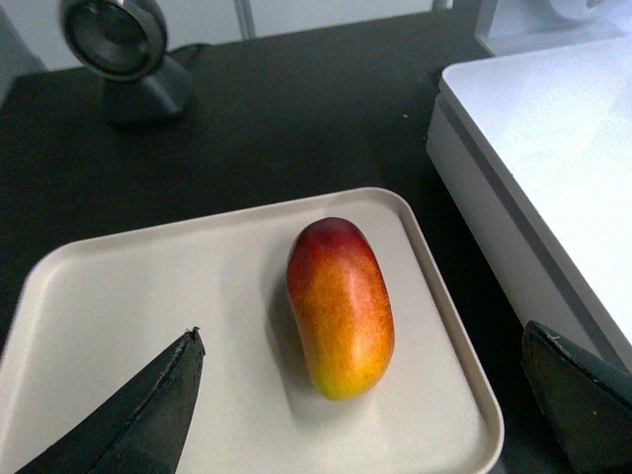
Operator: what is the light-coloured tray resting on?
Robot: a black surface
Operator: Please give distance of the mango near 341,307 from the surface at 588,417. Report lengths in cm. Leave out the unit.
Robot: 14.6
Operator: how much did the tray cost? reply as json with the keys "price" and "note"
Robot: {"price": null, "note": "can't tell the price from a photo"}
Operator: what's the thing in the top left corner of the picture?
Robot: a round, dark metallic object on a stand
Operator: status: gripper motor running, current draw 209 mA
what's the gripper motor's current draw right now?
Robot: the gripper motor is drawing 209 mA.
